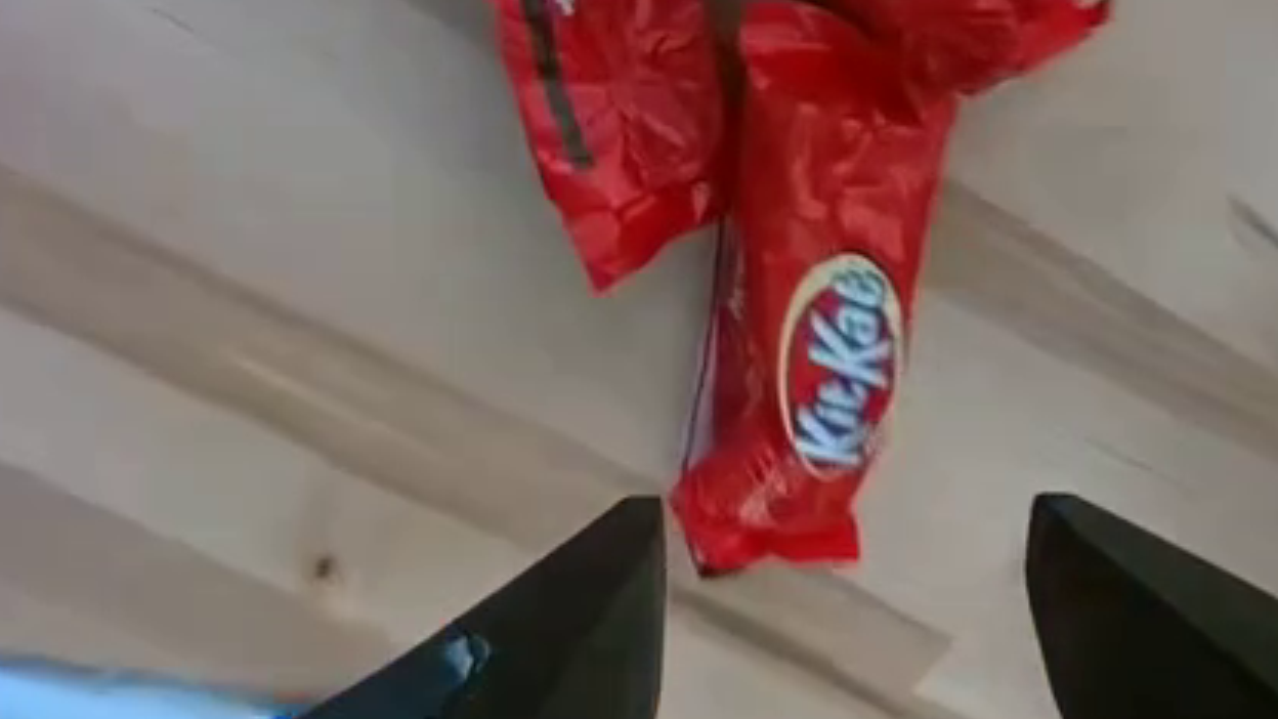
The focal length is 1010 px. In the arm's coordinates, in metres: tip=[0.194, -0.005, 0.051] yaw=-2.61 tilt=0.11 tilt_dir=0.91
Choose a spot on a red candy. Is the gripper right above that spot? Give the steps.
Red candy: pixel (806, 336)
Spot straight below the gripper: (883, 396)
Gap right in the picture ≈ -0.011 m
Gap up in the picture ≈ 0.009 m
Picture right, in the arm's axes = (cos(yaw), sin(yaw)) = (cos(-2.61), sin(-2.61)) = (-0.862, -0.507)
Picture up, in the arm's axes = (-sin(yaw), cos(yaw)) = (0.507, -0.862)
Move = gap right * picture right + gap up * picture up = -0.011 * (-0.862, -0.507) + 0.009 * (0.507, -0.862) = (0.014, -0.002) m
New position = tip + move = (0.194, -0.005) + (0.014, -0.002) = (0.208, -0.007) m
Distance to move = sqrt(0.014^2 + (-0.002)^2) = 0.014 m
Lined up (within 0.02 m)? 0.014 < 0.02, so yes
